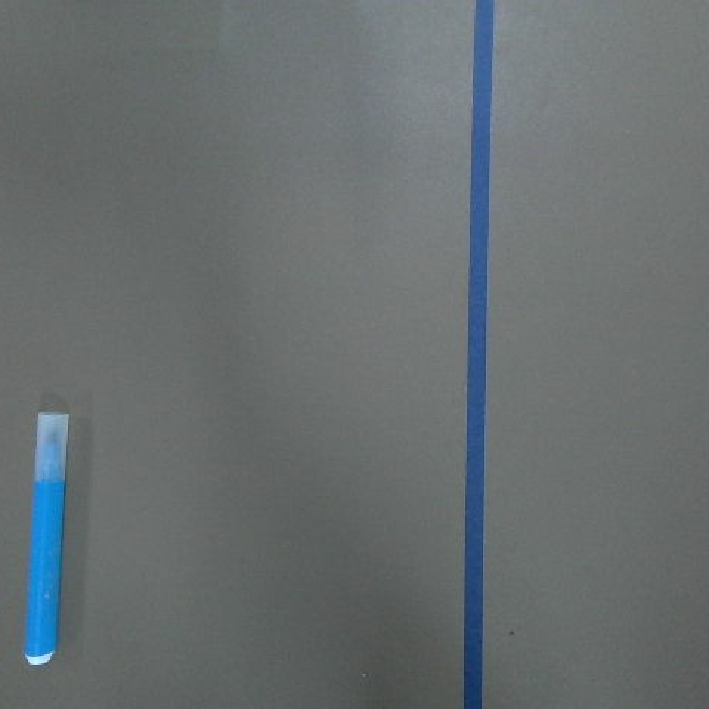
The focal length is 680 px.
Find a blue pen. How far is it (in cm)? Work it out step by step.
Pixel: (53, 424)
Edge pixels: (40, 664), (52, 412)
Apparent size = sqrt((52 - 40)^2 + (664 - 412)^2) = 252 px
Real size ≈ 13.3 cm
Distance = focal length * real size / apparent size = 680 * 13.3 / 252 = 35.9 cm
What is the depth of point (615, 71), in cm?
36.5
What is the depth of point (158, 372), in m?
0.367
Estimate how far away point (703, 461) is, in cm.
37.1
